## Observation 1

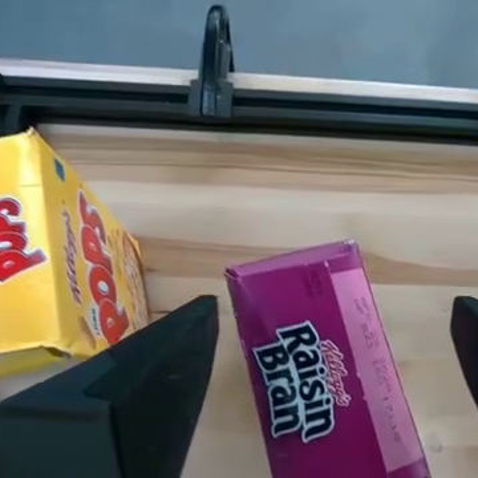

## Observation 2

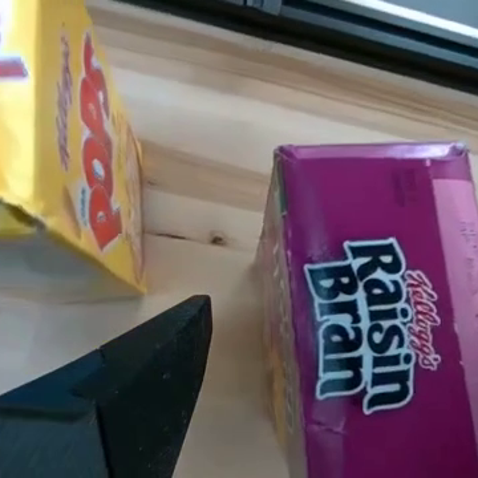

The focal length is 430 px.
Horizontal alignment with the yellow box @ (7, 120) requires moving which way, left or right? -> left
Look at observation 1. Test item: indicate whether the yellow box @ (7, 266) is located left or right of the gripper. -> left
